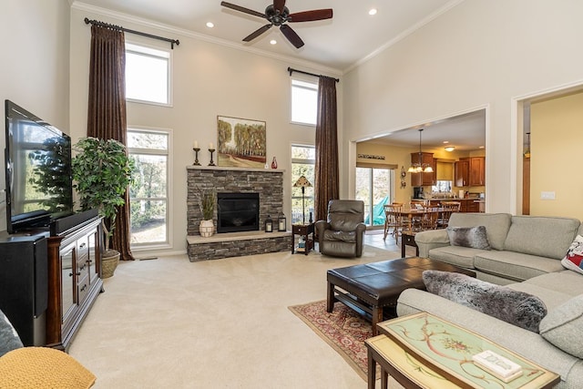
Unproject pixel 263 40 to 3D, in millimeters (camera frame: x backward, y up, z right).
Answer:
(-5312, 2992, -540)

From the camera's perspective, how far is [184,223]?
16.8 ft

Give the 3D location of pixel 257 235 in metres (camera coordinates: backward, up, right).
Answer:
(-5.20, -0.78, -0.65)

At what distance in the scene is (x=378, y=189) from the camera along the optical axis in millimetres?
9164

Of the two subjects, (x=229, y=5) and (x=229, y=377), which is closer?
(x=229, y=377)

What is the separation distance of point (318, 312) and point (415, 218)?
549 cm

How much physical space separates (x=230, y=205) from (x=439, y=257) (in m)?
3.69

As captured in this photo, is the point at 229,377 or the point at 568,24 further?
the point at 568,24

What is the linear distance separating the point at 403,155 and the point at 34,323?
9.77 m

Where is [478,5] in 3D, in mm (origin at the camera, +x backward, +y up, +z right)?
(-3928, 2710, 2690)

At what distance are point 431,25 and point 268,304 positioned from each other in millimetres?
5050

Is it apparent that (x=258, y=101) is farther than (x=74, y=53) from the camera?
Yes

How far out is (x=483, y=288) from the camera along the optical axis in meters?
1.38

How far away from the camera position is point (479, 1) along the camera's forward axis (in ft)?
12.8

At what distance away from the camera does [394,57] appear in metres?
5.27

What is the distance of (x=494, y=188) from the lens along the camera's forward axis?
378 centimetres

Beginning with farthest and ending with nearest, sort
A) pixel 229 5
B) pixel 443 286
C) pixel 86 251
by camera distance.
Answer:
pixel 229 5 > pixel 86 251 > pixel 443 286

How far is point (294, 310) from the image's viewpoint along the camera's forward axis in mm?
2779

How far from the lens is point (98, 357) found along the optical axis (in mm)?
2025

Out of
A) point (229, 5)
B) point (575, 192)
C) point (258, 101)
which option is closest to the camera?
point (229, 5)

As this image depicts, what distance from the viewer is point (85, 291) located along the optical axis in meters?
2.63

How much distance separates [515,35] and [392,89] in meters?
2.03

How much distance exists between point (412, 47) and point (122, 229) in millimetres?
5934
